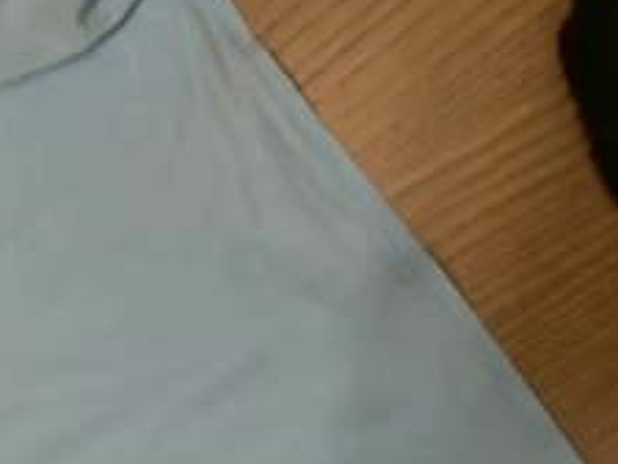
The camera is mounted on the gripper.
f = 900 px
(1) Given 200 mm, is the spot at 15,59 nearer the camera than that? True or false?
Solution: false
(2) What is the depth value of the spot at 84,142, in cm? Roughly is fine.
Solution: 43
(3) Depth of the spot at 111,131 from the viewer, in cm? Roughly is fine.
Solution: 42
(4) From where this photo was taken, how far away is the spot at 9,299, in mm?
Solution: 434
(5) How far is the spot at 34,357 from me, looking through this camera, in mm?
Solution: 433
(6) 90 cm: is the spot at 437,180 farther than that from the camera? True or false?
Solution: false
